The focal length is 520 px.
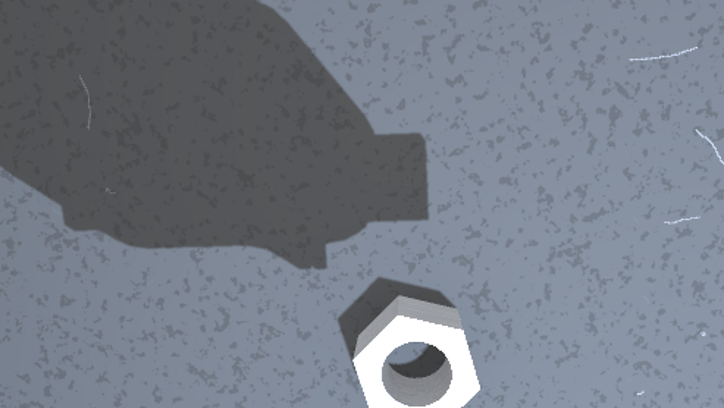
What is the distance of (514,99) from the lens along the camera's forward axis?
0.578 ft

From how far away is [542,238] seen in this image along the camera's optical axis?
18.3cm

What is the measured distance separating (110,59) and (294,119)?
0.066 meters

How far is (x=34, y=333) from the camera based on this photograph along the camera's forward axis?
20.6cm

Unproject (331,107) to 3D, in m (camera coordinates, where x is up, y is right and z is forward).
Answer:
(0.033, -0.010, 0.182)

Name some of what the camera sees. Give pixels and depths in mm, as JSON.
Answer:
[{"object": "nut", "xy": [410, 392], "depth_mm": 185}]

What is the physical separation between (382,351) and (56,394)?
135mm

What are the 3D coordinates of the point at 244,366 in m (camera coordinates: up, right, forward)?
(-0.063, -0.045, 0.201)

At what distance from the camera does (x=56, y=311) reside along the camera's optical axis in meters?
0.203

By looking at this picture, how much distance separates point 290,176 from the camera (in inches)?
7.37

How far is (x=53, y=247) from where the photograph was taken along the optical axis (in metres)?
0.199

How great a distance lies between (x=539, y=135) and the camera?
0.582 ft

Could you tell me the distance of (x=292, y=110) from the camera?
18.3 centimetres

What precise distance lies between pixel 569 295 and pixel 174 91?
0.520ft
